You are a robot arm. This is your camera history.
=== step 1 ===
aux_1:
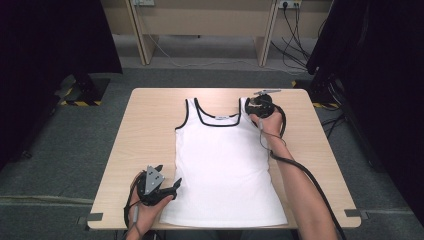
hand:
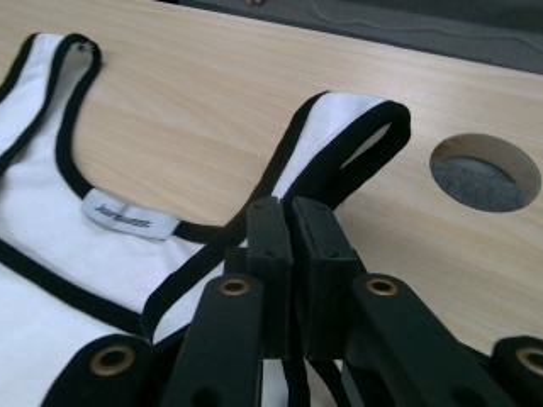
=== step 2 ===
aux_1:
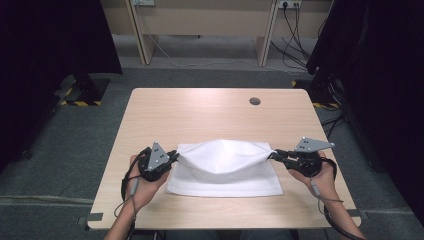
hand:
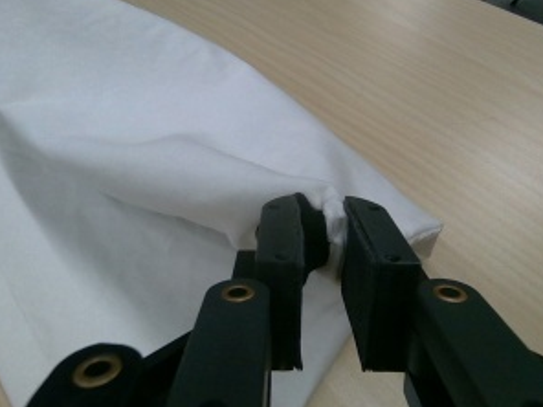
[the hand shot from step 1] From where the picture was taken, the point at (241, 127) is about 216 millimeters away.
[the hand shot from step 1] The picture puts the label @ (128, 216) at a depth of 183 millimeters.
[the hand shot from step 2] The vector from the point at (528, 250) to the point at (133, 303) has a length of 210 millimeters.
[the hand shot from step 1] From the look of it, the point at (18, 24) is 306 millimeters from the camera.
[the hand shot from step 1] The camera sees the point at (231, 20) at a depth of 282 millimeters.
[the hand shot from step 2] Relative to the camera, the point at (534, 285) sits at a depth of 201 millimeters.
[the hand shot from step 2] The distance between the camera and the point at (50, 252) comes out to 208 millimeters.
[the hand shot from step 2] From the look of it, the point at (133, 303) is 189 millimeters from the camera.
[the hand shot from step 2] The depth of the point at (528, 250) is 215 millimeters.
